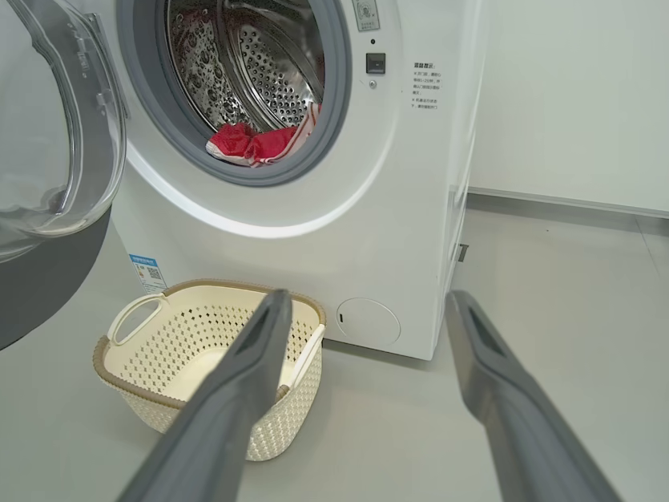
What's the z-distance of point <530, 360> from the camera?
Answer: ~24.1in
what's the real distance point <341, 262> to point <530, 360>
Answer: ~13.6in
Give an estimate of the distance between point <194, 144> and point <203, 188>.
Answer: ~2.4in
